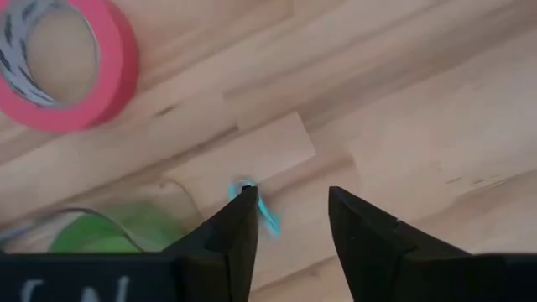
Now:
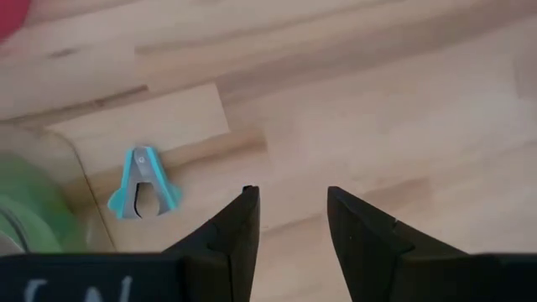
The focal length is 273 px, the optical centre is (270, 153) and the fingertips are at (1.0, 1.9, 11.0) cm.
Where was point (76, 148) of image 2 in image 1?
[187, 188]
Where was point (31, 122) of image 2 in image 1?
[149, 172]
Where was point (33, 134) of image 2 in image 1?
[152, 182]
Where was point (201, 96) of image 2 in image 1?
[286, 126]
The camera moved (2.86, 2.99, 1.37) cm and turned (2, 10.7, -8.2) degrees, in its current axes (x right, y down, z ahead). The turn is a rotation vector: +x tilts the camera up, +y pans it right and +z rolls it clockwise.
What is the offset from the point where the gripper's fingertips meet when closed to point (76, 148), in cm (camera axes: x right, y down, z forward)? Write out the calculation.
In image 1: (187, 188)
Lens distortion: small
With the camera's turn undone = (187, 188) rotated by (-2, -10.7, 8.2) degrees = (121, 184)
Parallax in x = 121 - 76 = 45 px
Pixels from centre = 121 - 270 = -149 px
Depth = (focal length * move right - pixels from centre * move ahead) / parallax = (273 * 2.86 - (-149) * 1.37) / 45 = (780.78 - (-204.13)) / 45 = 984.91 / 45 = 21.9 cm
Right of the camera: about -15.8 cm
Down from the camera: about -0.5 cm
Offset = (right, down, depth) - fingertips = (-15.8, -0.5, 21.9) - (1.0, 1.9, 11.0) = (-16.8, -2.4, 10.9) cm
Between the fingers? no
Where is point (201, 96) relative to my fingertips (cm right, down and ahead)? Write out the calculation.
In image 1: (286, 126)
Lens distortion: small
With the camera's turn undone = (286, 126) rotated by (-2, -10.7, 8.2) degrees = (238, 134)
Parallax in y = 134 - 96 = 38 px
Pixels from centre = 134 - 153 = -19 px
Depth = (focal length * move down - pixels from centre * move ahead) / parallax = (273 * 2.99 - (-19) * 1.37) / 38 = (816.27 - (-26.03)) / 38 = 842.3 / 38 = 22.2 cm
Right of the camera = (x - centre x) * depth / focal length = (201 - 270) * 22.2 / 273 = -5.6 cm
Down from the camera = (y - centre y) * depth / focal length = (96 - 153) * 22.2 / 273 = -4.6 cm
Offset = (right, down, depth) - fingertips = (-5.6, -4.6, 22.2) - (1.0, 1.9, 11.0) = (-6.6, -6.5, 11.2) cm
Between the fingers? no
